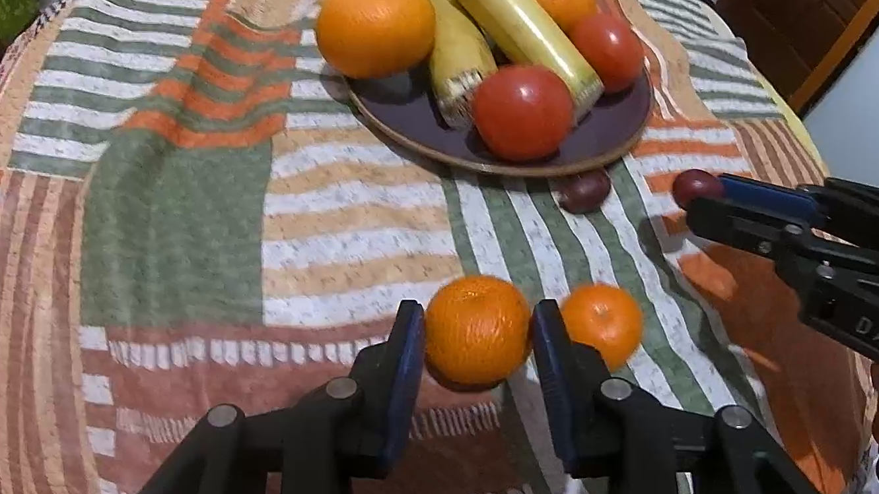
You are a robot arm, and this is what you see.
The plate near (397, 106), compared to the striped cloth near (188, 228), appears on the right side in the image.
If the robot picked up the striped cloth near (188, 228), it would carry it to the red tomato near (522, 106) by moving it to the right in the frame.
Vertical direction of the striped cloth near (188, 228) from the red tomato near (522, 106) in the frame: down
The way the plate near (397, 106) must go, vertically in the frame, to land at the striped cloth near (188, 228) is down.
